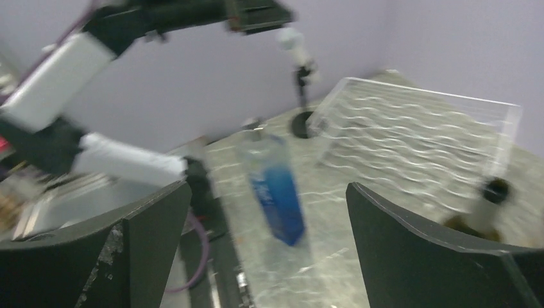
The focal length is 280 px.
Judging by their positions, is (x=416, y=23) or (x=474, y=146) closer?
(x=474, y=146)

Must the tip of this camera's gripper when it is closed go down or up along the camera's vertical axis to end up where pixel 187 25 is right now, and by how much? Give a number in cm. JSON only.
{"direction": "up", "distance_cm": 20.8}

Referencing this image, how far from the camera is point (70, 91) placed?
41.6cm

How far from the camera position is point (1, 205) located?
1792 millimetres

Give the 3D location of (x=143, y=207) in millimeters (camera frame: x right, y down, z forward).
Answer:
(-50, 20, 103)

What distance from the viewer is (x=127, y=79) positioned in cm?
73.6

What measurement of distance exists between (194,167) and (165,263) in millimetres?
517

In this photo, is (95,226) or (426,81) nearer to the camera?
(95,226)

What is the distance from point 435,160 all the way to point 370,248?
659 mm

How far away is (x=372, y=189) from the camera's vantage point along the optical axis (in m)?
0.655

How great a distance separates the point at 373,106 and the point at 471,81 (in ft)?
0.847

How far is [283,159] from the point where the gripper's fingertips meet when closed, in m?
0.313

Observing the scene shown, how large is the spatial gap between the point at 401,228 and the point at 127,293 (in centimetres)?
9.1

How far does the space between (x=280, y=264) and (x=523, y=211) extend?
49.5 cm

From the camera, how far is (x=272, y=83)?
90.5 cm

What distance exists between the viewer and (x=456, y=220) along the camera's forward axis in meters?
0.357

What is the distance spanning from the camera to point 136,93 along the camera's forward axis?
2.517 feet

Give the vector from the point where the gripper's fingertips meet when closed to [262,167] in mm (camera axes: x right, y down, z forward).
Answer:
(-17, 6, 301)

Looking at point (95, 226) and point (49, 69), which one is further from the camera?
point (49, 69)

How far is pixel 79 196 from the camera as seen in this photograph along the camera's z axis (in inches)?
33.78

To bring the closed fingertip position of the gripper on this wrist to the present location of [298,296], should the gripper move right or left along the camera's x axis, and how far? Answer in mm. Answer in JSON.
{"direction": "right", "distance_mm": 46}

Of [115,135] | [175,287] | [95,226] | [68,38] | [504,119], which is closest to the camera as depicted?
[95,226]

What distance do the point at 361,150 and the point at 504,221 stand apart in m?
0.332

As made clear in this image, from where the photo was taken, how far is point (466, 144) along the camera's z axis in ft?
2.252

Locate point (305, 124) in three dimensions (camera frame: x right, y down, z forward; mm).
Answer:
(85, -87, 851)

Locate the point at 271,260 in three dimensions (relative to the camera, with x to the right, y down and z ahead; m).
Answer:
(-0.013, 0.227, 0.583)

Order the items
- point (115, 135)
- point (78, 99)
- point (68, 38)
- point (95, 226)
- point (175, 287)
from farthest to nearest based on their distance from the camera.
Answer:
point (115, 135), point (78, 99), point (175, 287), point (68, 38), point (95, 226)
